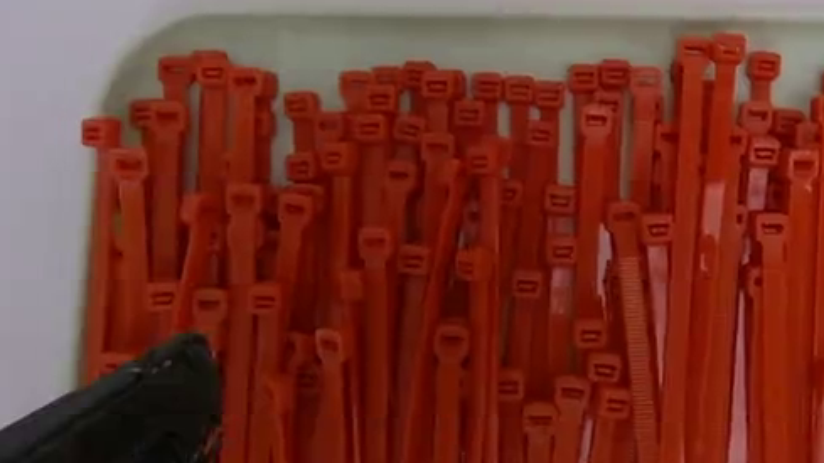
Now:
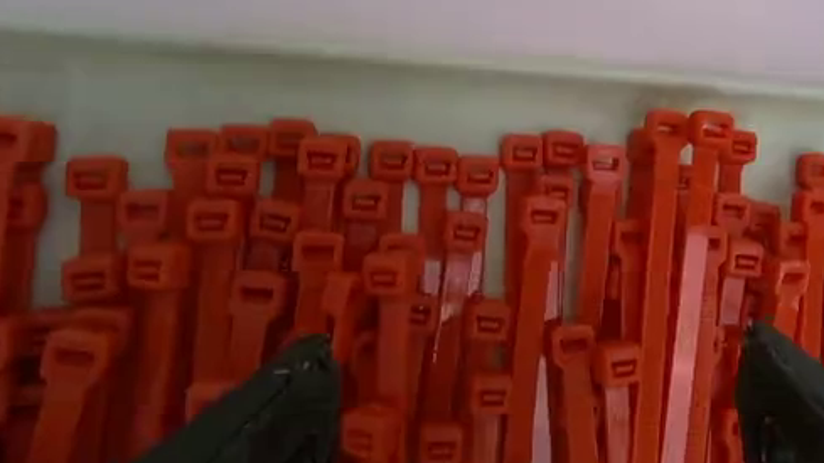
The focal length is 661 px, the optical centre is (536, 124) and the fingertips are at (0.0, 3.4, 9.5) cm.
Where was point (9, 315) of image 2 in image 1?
[259, 183]
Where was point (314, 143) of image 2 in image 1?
[431, 75]
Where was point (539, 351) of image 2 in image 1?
[599, 220]
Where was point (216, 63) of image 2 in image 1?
[368, 26]
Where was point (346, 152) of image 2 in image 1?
[453, 80]
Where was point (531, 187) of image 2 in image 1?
[589, 101]
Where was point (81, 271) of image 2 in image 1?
[296, 161]
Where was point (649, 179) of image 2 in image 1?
[680, 91]
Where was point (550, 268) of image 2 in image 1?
[603, 159]
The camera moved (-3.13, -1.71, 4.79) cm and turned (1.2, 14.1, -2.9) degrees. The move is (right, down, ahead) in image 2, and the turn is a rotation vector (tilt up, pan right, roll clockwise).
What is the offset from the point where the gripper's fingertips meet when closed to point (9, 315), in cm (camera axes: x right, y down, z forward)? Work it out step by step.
Match in image 1: (259, 183)
Lens distortion: small
With the camera's turn undone = (259, 183) rotated by (-1.2, -14.1, 2.9) degrees = (36, 186)
Parallax in y = 186 - 315 = -129 px
Pixels from centre = 186 - 124 = 62 px
Depth = (focal length * move down - pixels from centre * move ahead) / parallax = (661 * (-1.71) - 62 * 4.79) / (-129) = (-1130.31 - 296.98) / (-129) = -1427.29 / (-129) = 11.1 cm
Right of the camera ~ -9.0 cm
Down from the camera ~ 3.3 cm
Offset = (right, down, depth) - fingertips = (-9.0, 3.3, 11.1) - (0.0, 3.4, 9.5) = (-9.0, -0.1, 1.6) cm
Would closing now pinch that exact spot? no
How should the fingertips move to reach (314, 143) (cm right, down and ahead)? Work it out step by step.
Match in image 1: (431, 75)
Lens distortion: small
With the camera's turn undone = (431, 75) rotated by (-1.2, -14.1, 2.9) degrees = (257, 76)
Parallax in y = 76 - 143 = -67 px
Pixels from centre = 76 - 124 = -48 px
Depth = (focal length * move down - pixels from centre * move ahead) / parallax = (661 * (-1.71) - (-48) * 4.79) / (-67) = (-1130.31 - (-229.92)) / (-67) = -900.39 / (-67) = 13.4 cm
Right of the camera = (x - centre x) * depth / focal length = (314 - 536) * 13.4 / 661 = -4.5 cm
Down from the camera = (y - centre y) * depth / focal length = (143 - 124) * 13.4 / 661 = 0.4 cm
Offset = (right, down, depth) - fingertips = (-4.5, 0.4, 13.4) - (0.0, 3.4, 9.5) = (-4.5, -3.0, 3.9) cm
Would closing now pinch that exact spot? no
